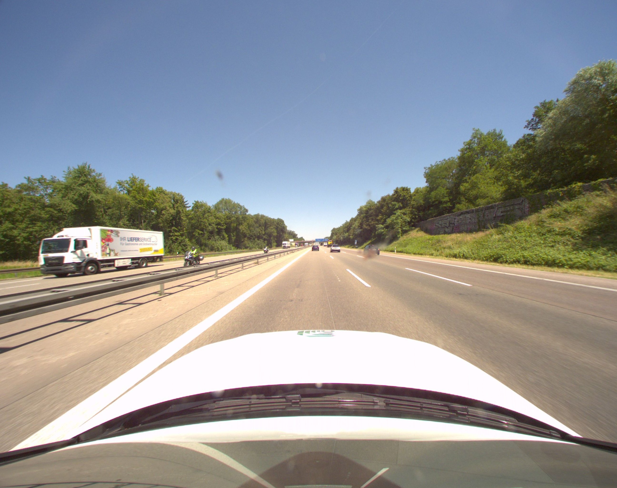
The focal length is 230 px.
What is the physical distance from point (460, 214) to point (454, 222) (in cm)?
195

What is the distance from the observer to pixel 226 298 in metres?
6.63

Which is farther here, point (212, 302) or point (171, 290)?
point (171, 290)

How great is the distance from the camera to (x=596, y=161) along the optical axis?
18834 millimetres

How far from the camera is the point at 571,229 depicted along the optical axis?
1623cm

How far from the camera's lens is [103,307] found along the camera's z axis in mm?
5883

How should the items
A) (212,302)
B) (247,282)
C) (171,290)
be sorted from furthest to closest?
(247,282), (171,290), (212,302)

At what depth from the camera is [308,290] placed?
25.3 feet

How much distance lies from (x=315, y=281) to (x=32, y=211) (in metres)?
67.4

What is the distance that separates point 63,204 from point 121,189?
12674 mm

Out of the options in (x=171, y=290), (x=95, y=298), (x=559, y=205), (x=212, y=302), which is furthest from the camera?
(x=559, y=205)

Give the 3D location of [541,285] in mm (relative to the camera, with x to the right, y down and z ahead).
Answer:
(8096, 1497, 8170)

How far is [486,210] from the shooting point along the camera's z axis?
95.2 ft

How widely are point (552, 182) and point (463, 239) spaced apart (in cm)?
965

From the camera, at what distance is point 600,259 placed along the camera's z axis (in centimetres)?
1214

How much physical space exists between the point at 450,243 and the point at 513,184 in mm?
10353

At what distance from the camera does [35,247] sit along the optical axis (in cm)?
3927

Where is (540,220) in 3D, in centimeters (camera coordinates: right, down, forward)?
(2005, -196, 2030)

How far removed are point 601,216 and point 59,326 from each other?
26824 mm

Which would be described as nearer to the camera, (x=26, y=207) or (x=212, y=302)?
(x=212, y=302)

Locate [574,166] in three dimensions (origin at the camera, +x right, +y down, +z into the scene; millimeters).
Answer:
(23305, -6690, 20589)

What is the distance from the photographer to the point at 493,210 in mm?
27841

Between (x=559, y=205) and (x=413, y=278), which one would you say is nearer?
(x=413, y=278)
